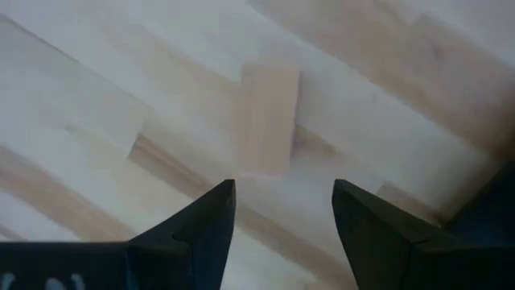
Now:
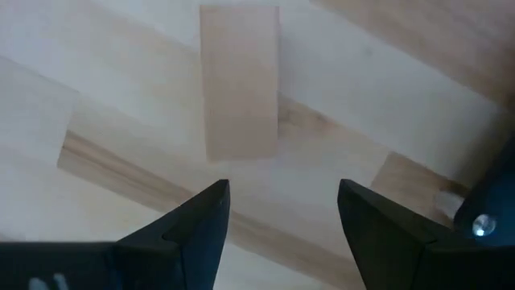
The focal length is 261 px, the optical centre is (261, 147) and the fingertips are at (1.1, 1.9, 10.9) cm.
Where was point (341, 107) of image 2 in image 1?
[348, 141]
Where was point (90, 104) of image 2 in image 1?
[157, 117]
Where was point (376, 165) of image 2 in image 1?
[372, 189]
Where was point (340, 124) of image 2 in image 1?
[346, 154]
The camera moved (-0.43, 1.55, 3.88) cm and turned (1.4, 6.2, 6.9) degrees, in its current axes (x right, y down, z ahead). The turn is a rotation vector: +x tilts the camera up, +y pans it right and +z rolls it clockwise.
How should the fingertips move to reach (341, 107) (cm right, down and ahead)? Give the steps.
Match in image 1: (348, 141)
Lens distortion: small
With the camera's turn undone = (348, 141) rotated by (-1.4, -6.2, -6.9) degrees = (317, 139)
Disparity in y = 139 - 107 = 32 px
Pixels from centre = 139 - 147 = -8 px
Depth = (focal length × move down - pixels from centre × move ahead) / disparity = (261 × 1.55 - (-8) × 3.88) / 32 = (404.55 - (-31.04)) / 32 = 435.59 / 32 = 13.6 cm
Right of the camera = (x - centre x) × depth / focal length = (341 - 261) × 13.6 / 261 = 4.2 cm
Down from the camera = (y - centre y) × depth / focal length = (107 - 147) × 13.6 / 261 = -2.1 cm
Offset = (right, down, depth) - fingertips = (4.2, -2.1, 13.6) - (1.1, 1.9, 10.9) = (3.1, -4.0, 2.7) cm
Is that point where the fingertips would close? no
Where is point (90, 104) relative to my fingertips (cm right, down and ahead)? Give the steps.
Match in image 1: (157, 117)
Lens distortion: small
With the camera's turn undone = (157, 117) rotated by (-1.4, -6.2, -6.9) degrees = (120, 137)
Disparity in y = 137 - 104 = 33 px
Pixels from centre = 137 - 147 = -10 px
Depth = (focal length × move down - pixels from centre × move ahead) / disparity = (261 × 1.55 - (-10) × 3.88) / 33 = (404.55 - (-38.8)) / 33 = 443.35 / 33 = 13.4 cm
Right of the camera = (x - centre x) × depth / focal length = (90 - 261) × 13.4 / 261 = -8.8 cm
Down from the camera = (y - centre y) × depth / focal length = (104 - 147) × 13.4 / 261 = -2.2 cm
Offset = (right, down, depth) - fingertips = (-8.8, -2.2, 13.4) - (1.1, 1.9, 10.9) = (-9.9, -4.1, 2.5) cm
Is that point where the fingertips would close? no
